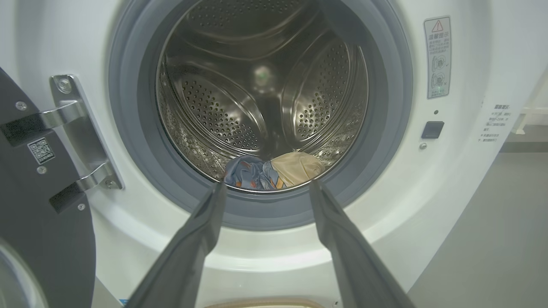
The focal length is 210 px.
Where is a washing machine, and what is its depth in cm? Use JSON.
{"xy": [330, 105], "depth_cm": 58.5}
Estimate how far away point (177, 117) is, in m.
0.56
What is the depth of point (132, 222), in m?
0.29
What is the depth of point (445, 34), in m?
0.20
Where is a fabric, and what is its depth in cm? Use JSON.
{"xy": [297, 166], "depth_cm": 47.9}
